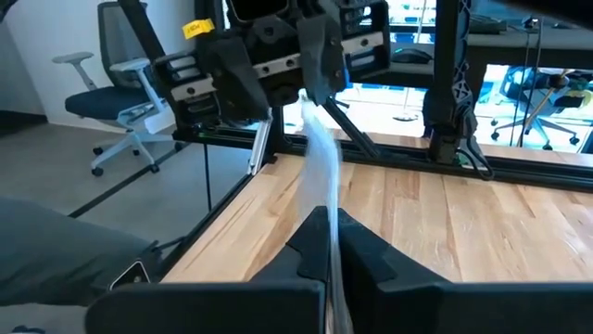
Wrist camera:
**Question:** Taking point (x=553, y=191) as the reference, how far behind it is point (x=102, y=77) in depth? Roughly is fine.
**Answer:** 195 centimetres more distance.

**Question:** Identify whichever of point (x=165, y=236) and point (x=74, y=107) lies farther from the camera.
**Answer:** I'd go with point (x=74, y=107).

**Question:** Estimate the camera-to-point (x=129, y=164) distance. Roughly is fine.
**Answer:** Its depth is about 232 centimetres.

